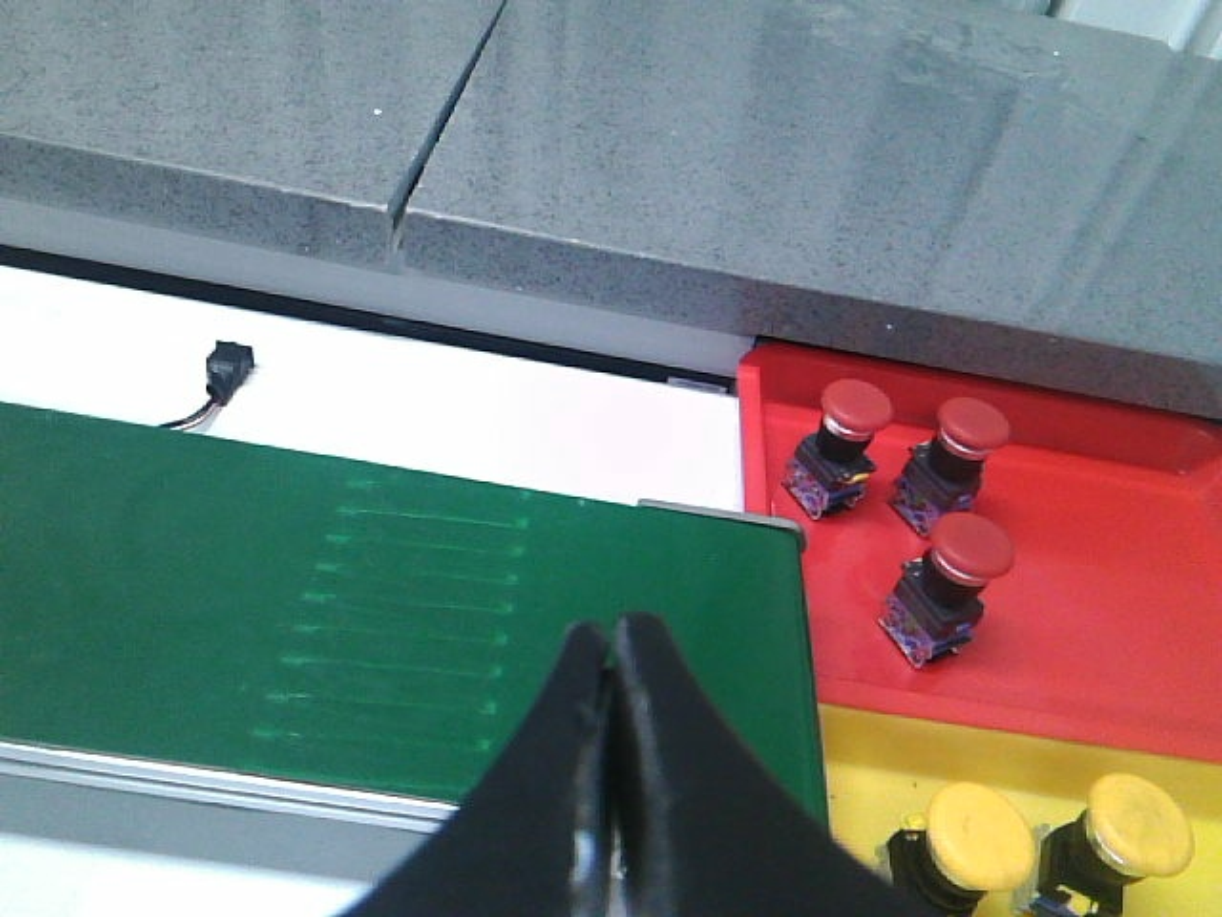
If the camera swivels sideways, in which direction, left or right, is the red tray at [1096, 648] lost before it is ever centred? left
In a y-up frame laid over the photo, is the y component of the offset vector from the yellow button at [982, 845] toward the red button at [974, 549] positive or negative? positive
